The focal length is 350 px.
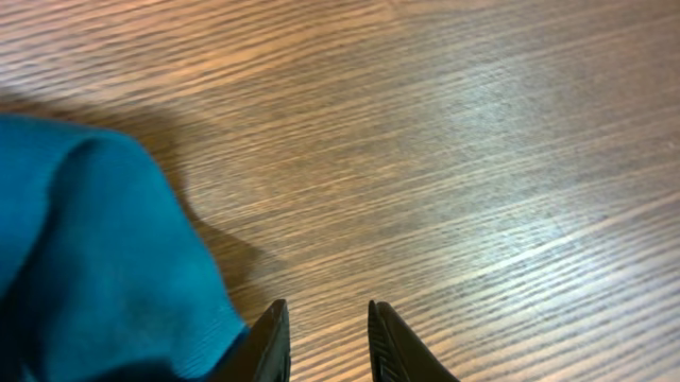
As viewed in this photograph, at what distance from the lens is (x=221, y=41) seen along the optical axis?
0.455ft

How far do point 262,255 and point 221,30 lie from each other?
9.6cm

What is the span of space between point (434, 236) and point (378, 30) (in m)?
0.10

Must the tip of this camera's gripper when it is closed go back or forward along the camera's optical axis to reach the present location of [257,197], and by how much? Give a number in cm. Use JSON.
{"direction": "forward", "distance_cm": 5.4}

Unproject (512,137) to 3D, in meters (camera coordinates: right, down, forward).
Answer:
(0.085, -0.025, 0.165)

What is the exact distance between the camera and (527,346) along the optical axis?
0.18 meters

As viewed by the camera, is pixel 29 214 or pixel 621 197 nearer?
pixel 29 214

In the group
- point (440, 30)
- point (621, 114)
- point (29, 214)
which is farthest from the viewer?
point (621, 114)

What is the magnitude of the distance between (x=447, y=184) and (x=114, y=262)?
14.8 centimetres

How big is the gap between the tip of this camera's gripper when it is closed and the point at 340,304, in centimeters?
7.0

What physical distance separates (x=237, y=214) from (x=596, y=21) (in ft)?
0.63

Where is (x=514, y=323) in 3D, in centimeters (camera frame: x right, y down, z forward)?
(9.3, 7.0, 17.9)

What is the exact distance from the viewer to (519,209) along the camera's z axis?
0.17m

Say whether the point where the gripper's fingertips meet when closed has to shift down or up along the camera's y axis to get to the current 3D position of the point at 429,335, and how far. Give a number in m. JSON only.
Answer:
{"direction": "down", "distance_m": 0.038}

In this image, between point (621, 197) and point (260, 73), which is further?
point (621, 197)

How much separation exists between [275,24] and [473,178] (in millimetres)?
112

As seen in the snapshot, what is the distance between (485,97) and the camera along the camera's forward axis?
0.16m

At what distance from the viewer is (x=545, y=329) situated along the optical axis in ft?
0.60

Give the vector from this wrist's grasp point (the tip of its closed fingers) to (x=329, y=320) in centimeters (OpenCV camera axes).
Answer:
(-0.3, 2.7, 6.7)

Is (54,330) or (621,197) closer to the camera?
(54,330)

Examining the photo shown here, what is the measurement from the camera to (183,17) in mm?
135

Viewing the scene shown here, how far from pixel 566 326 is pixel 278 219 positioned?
0.543 feet

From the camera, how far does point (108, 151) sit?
0.430ft

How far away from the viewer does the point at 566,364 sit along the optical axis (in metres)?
0.19

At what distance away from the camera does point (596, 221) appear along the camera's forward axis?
179 mm

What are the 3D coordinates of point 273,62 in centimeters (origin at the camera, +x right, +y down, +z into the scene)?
(-2.6, -5.3, 14.3)

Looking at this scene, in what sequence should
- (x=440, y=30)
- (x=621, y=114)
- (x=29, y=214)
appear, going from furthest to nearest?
1. (x=621, y=114)
2. (x=440, y=30)
3. (x=29, y=214)
